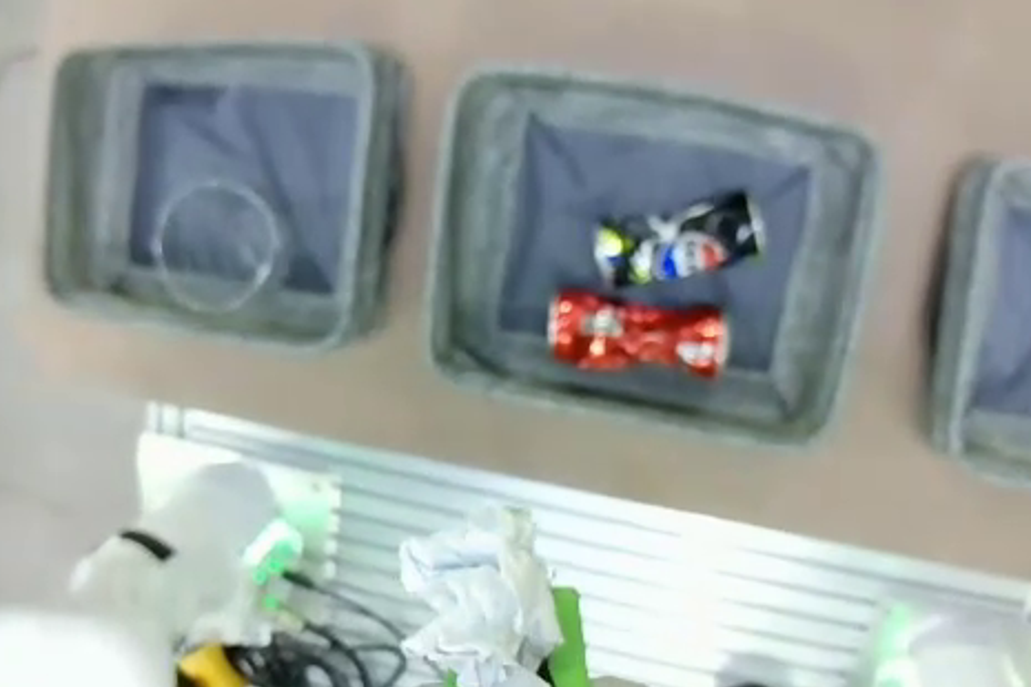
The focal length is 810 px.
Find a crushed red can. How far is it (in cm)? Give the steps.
Pixel: (597, 333)
Opposite edges: (548, 326), (728, 347)
Size in pixels = sqrt((728 - 548)**2 + (347 - 326)**2) = 181 px
Actual size ~ 12.5 cm
Depth = focal length * actual size / size in pixels = 810 * 12.5 / 181 = 55.9 cm
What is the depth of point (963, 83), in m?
0.49
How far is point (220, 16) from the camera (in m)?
0.58
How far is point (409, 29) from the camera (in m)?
0.56
